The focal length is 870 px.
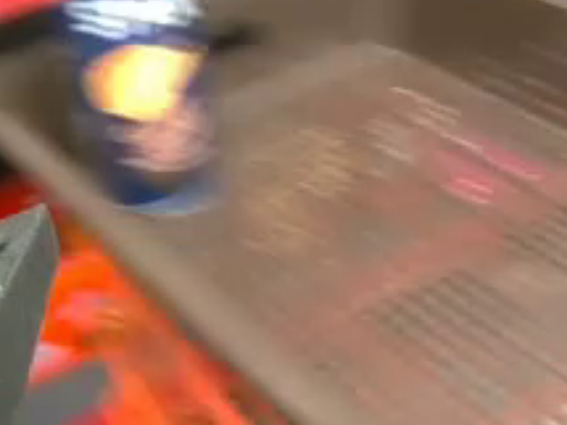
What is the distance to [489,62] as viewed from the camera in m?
0.611

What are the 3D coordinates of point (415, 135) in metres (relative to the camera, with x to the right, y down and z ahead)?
(0.087, -0.049, 0.567)

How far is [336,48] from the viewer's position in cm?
65.2

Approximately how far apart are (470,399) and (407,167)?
0.175 meters

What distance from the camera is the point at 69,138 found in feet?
1.774

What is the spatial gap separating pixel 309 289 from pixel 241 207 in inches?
3.17

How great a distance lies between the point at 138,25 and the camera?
467 millimetres

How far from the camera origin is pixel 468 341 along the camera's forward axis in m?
0.446

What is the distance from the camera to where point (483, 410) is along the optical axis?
16.25 inches

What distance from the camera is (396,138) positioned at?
56.6cm

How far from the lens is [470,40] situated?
617 mm

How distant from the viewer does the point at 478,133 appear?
563 mm

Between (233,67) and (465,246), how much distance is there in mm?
225

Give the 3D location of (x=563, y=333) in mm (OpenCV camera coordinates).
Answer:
(147, 64, 443)

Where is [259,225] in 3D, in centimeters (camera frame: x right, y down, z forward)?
(-1.3, 0.9, 51.9)
